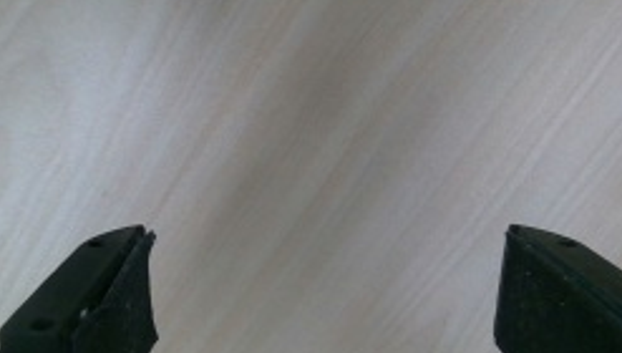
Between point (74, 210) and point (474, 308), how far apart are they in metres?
0.165

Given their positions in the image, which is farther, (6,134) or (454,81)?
(454,81)

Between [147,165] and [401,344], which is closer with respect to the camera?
[147,165]

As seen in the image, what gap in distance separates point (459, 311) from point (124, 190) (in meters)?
0.144

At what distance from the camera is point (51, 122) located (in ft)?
0.623

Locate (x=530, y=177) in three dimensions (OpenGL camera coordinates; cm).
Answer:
(8.6, -0.1, -22.3)

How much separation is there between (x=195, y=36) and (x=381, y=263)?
0.111 meters

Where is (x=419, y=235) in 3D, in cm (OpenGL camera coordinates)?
(4.3, -2.4, -22.1)

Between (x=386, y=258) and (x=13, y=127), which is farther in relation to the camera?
(x=386, y=258)

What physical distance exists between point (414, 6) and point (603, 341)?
0.157 meters

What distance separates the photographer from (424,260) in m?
0.223

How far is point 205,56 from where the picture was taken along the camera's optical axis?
0.196m

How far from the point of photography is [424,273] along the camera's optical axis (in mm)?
224

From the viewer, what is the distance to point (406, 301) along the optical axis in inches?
8.83

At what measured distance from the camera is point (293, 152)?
207mm

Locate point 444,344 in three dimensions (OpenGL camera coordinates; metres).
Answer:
(0.056, -0.071, -0.230)

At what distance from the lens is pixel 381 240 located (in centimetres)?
21.8

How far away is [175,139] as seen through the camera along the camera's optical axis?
199 mm

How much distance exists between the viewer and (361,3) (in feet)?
0.666

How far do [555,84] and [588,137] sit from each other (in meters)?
0.026

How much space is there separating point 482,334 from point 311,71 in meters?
0.131
